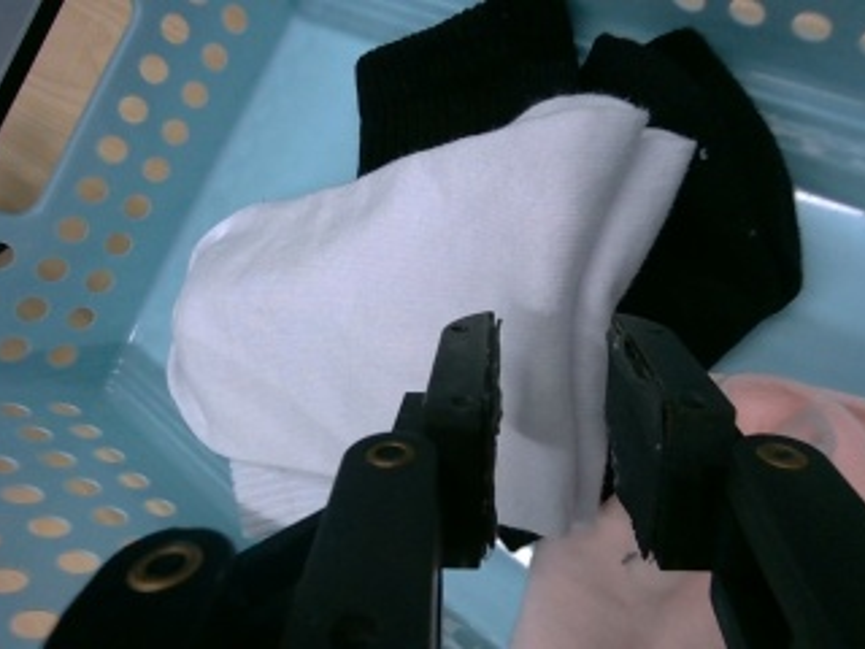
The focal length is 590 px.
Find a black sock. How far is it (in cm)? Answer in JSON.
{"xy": [450, 82], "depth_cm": 17.0}
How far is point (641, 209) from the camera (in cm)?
12.5
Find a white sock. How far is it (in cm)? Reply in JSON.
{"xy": [333, 274], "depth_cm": 14.6}
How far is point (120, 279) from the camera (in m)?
0.213
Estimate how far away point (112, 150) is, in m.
0.193
